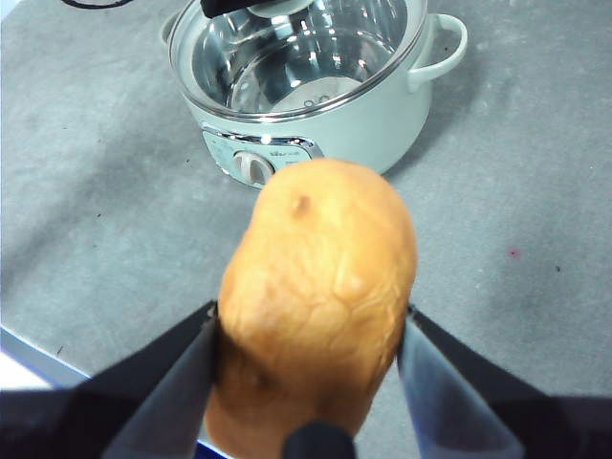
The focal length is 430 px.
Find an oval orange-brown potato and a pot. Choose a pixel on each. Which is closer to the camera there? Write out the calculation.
Oval orange-brown potato: pixel (319, 276), depth ≈ 10.2 cm
Pot: pixel (290, 81), depth ≈ 50.4 cm
Comparison: 10.2 < 50.4
Closer to the camera: oval orange-brown potato
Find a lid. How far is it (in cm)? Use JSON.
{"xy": [285, 59], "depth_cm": 48.7}
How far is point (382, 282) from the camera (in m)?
0.10
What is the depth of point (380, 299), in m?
0.10
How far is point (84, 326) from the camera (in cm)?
44.4
